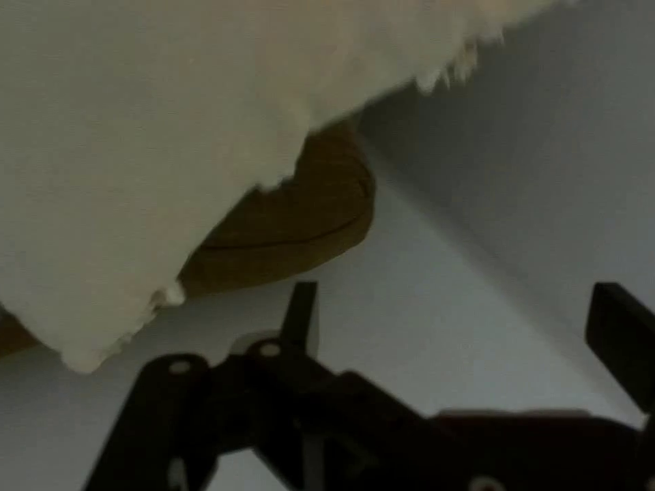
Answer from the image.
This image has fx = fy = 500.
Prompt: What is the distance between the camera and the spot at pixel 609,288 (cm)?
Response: Close to 14.6 centimetres.

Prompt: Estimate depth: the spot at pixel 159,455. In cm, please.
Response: About 8.4 centimetres.

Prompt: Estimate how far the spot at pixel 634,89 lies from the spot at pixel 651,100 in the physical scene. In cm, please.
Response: They're about 1.9 centimetres apart.

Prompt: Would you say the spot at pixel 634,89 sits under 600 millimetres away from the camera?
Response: yes

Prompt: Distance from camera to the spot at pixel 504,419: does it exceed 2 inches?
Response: yes

